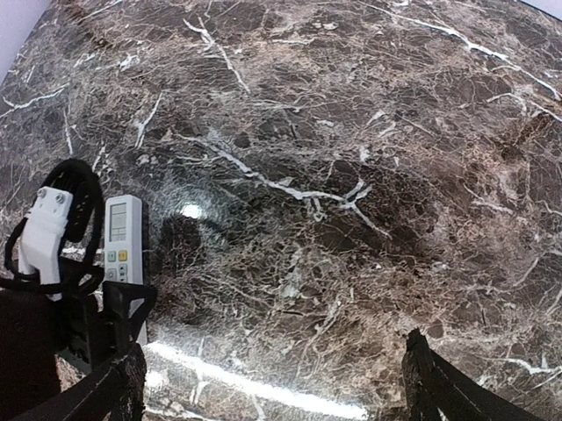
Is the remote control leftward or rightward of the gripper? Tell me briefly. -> My answer: left.
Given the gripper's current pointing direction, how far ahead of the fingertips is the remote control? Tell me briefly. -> 18.2 cm ahead.
